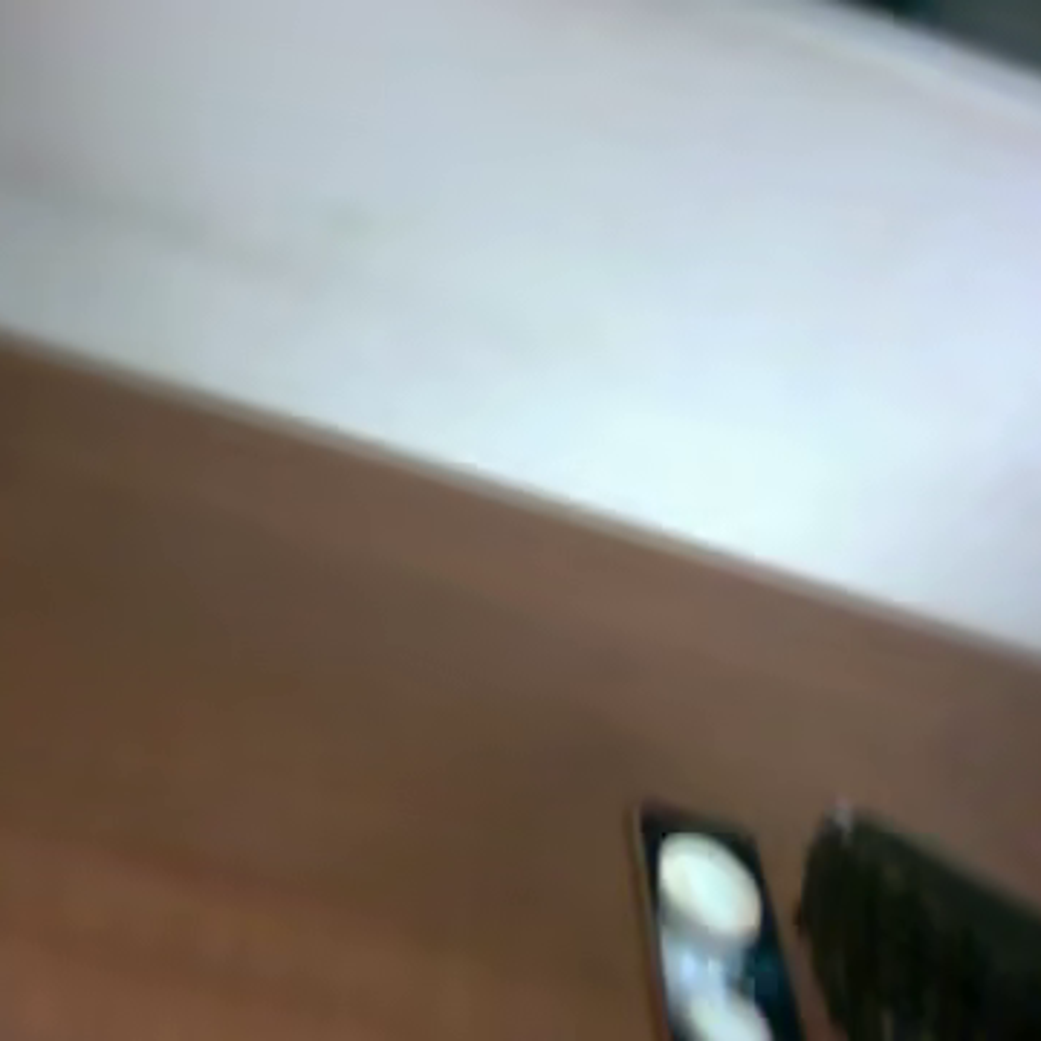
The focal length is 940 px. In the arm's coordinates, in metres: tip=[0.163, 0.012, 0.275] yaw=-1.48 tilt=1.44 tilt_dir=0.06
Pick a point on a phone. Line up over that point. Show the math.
Phone: pixel (707, 923)
Going straight down, the gripper lands: below the picture
Gap right in the picture ≈ 0.247 m
Gap up in the picture ≈ 0.211 m
Picture right, in the arm's axes = (cos(yaw), sin(yaw)) = (cos(-1.48), sin(-1.48)) = (0.091, -0.996)
Picture up, in the arm's axes = (-sin(yaw), cos(yaw)) = (0.996, 0.091)
Move = gap right × picture right + gap up × picture up = 0.247 × (0.091, -0.996) + 0.211 × (0.996, 0.091) = (0.233, -0.227) m
New position = tip + move = (0.163, 0.012) + (0.233, -0.227) = (0.396, -0.215) m
Distance to move = √(0.233² + (-0.227)²) = 0.325 m
Lined up before moving (within 0.02 m)? 0.325 ≥ 0.02, so no
